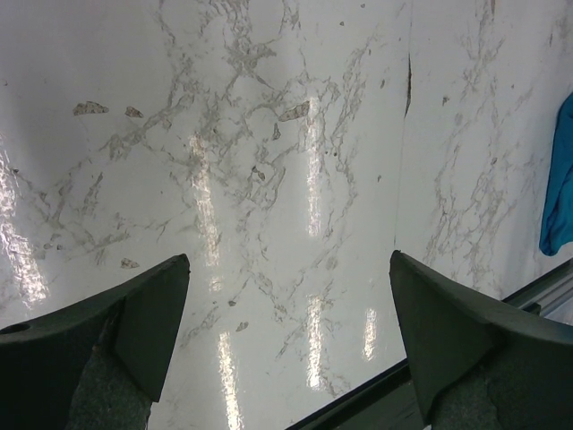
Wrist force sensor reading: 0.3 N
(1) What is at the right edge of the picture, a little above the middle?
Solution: It is a piece of dark blue material that looks like fabric, only partly in view.
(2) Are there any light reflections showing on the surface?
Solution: Yes, bright streaks of reflected light show on the glossy white surface.
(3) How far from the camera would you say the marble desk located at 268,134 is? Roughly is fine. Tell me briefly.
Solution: In camera coordinates, the marble desk located at 268,134 has a depth of 24 cm.
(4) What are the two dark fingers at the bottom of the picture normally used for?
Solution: Gripping and holding objects
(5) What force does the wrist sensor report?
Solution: 0.3 N
